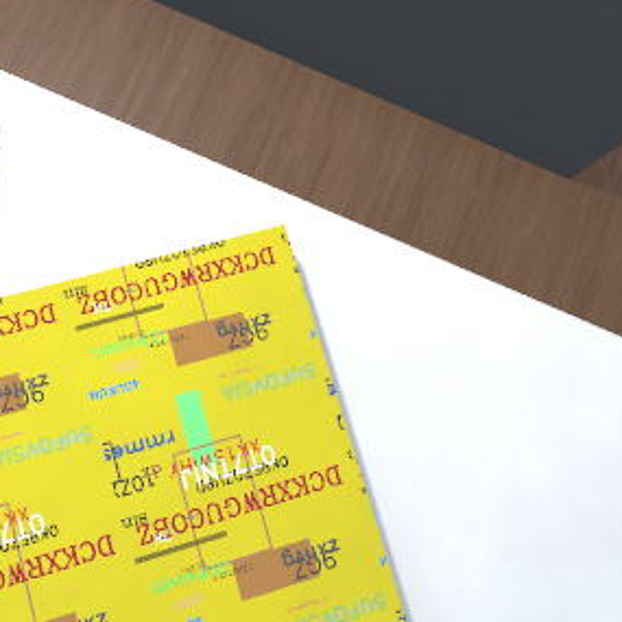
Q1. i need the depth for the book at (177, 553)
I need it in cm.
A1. 36.9 cm

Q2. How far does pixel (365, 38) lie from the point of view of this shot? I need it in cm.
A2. 99.0 cm

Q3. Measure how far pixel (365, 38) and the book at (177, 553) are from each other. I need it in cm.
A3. 73.1 cm

